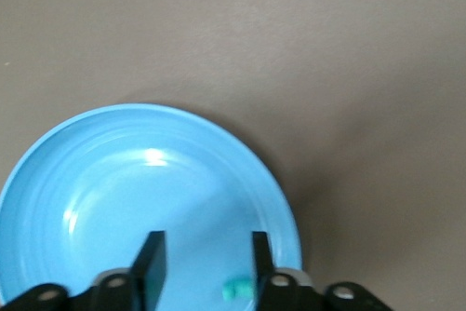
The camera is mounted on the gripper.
Query: Question for the scene: gripper goes 41 mm ahead in its facing direction — is the blue plate at (68, 195) still beyond it? True or false?
Result: true
Query: sideways move needed to align with the blue plate at (68, 195)? Reply in plain English.
Result: Something like 99 mm to the left.
